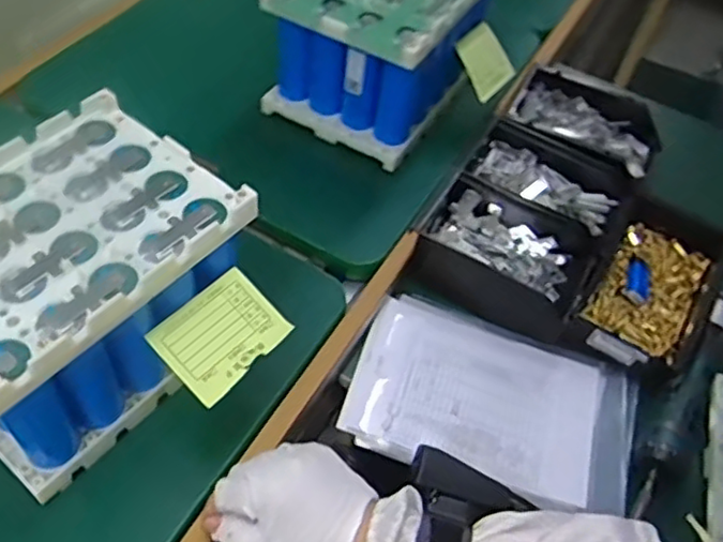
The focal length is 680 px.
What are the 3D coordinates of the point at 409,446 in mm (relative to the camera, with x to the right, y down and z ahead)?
(41, 152, 594)

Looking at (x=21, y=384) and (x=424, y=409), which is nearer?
(x=21, y=384)

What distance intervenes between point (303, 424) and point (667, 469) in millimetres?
315

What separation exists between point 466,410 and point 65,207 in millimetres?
383

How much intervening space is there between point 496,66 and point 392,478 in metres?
0.483

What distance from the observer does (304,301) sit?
64.2 centimetres

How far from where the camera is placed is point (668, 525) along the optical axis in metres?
0.560

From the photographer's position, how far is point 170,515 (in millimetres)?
509

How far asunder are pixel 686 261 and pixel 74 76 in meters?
0.941

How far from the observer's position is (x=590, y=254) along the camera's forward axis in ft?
2.281

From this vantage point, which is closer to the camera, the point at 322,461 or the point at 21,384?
the point at 21,384

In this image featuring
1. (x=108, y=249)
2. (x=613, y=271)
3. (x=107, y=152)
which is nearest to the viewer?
(x=108, y=249)

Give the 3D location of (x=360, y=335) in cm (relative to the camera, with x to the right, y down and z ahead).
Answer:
(-0.1, 6.3, 66.1)

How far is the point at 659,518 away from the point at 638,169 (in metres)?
0.374

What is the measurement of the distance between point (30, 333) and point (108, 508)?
16.8 cm

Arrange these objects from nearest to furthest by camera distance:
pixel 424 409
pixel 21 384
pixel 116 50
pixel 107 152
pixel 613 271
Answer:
pixel 21 384 < pixel 107 152 < pixel 424 409 < pixel 613 271 < pixel 116 50

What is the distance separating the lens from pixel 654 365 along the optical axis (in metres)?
0.637

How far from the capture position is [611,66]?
198.4 centimetres

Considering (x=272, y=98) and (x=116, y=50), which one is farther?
(x=116, y=50)

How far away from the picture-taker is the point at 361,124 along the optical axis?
0.749 m

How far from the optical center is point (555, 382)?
2.149 feet

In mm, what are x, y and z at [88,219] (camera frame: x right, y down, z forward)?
(-199, -38, 482)

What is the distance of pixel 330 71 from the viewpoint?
71.8 cm
